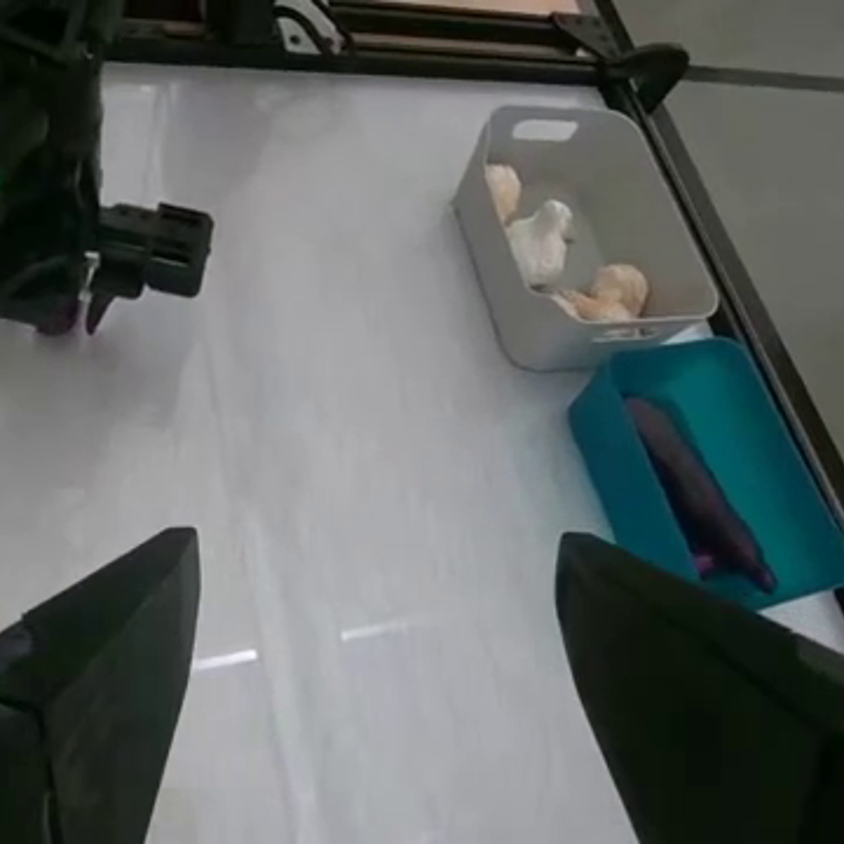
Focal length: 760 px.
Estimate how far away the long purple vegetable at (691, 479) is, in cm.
52.4
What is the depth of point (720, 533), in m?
0.524
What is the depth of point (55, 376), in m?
0.474
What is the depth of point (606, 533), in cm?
53.0
